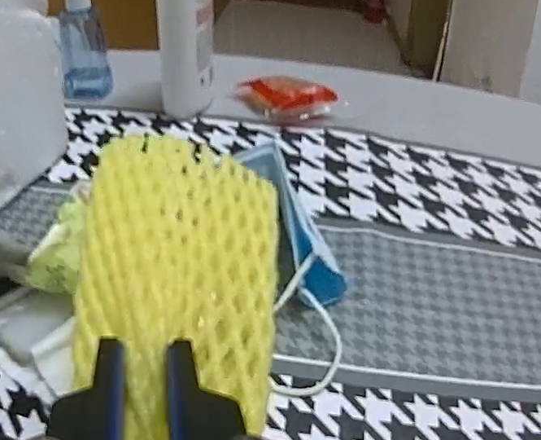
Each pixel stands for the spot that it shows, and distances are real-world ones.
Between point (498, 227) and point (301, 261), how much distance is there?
17.7 cm

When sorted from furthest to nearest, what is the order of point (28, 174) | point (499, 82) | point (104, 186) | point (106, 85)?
1. point (499, 82)
2. point (106, 85)
3. point (28, 174)
4. point (104, 186)

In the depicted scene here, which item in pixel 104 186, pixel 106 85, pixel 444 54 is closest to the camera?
pixel 104 186

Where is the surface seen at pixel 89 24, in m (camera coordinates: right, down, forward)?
(-0.156, -0.179, 0.405)

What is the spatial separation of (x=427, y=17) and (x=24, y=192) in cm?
276.3

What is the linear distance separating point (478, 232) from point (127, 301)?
273 millimetres

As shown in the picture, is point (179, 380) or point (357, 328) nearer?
point (179, 380)

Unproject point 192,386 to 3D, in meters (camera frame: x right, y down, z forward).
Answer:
(-0.015, 0.034, 0.097)

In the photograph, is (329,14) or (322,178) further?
(329,14)

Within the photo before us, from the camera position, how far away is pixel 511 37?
130.1cm

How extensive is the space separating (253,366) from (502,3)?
1608 mm

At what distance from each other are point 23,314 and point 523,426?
0.849 ft

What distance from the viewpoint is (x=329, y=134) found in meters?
0.411

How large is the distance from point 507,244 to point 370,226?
0.103 meters

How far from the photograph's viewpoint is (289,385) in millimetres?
223

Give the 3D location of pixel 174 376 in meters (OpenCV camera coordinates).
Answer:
(-0.019, 0.033, 0.100)

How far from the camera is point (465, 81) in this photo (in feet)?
5.716

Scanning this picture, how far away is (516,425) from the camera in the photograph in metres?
0.212

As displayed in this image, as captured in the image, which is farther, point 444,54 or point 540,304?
point 444,54

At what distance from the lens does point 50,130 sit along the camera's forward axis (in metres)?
0.334

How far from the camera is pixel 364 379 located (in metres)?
0.229

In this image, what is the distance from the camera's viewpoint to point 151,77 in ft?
1.596

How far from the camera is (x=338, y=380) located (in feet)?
0.746
